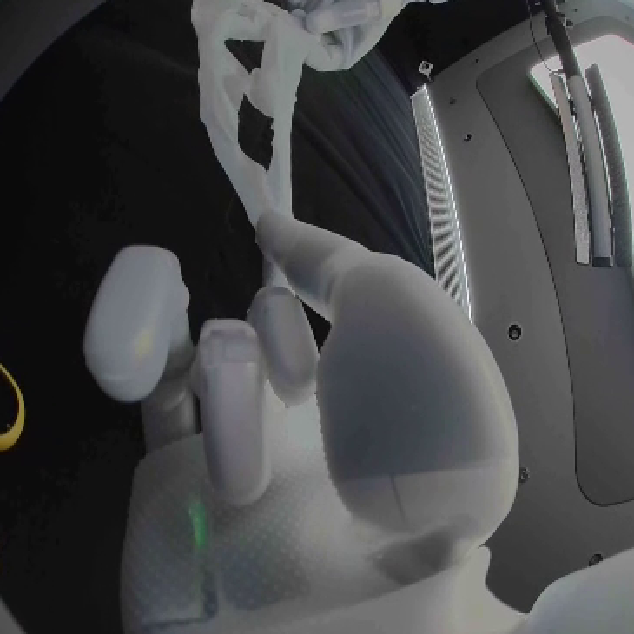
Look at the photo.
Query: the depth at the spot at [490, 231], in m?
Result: I'd say 1.263 meters.
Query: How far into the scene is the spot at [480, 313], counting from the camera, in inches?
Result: About 49.5 inches from the camera.
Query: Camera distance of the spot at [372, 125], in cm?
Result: 118.7 centimeters, roughly.
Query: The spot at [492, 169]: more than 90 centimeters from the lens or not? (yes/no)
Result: yes
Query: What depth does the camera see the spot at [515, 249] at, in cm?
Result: The spot at [515, 249] sits about 112.5 centimeters away.
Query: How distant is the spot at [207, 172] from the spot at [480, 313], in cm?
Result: About 152.8 centimeters.
